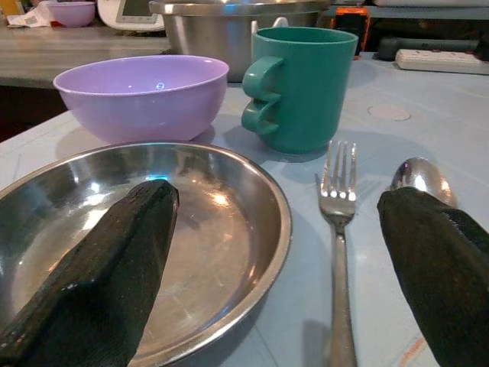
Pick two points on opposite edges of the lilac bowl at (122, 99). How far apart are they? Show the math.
Real span ≈ 11.7 cm
Endpoints: (65, 102), (223, 95)
Apparent span = √((223 - 65)² + (102 - 95)²) = 158 px
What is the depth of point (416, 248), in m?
0.078
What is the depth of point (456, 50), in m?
0.539
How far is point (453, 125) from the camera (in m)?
0.328
